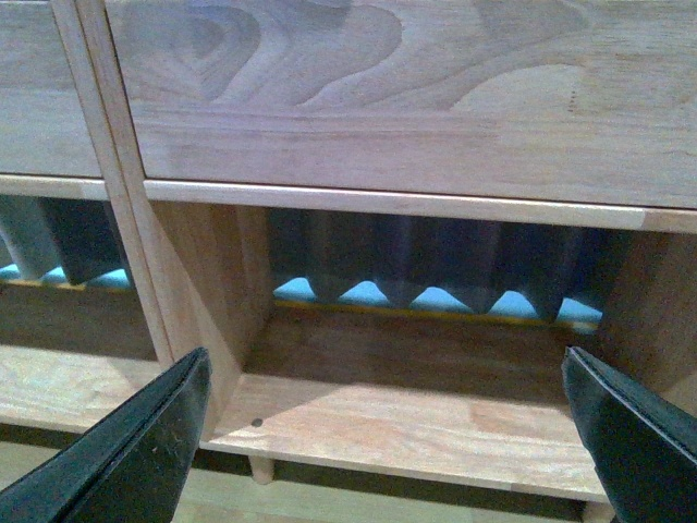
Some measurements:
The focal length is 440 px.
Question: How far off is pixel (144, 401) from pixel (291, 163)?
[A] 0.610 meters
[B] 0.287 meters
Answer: B

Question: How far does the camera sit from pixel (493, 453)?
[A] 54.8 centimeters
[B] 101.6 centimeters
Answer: A

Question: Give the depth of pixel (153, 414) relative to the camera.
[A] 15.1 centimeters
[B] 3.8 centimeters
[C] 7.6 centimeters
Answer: C

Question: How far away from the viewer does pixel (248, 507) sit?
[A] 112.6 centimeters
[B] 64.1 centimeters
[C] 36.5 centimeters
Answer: B

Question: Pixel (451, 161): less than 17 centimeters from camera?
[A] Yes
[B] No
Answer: B

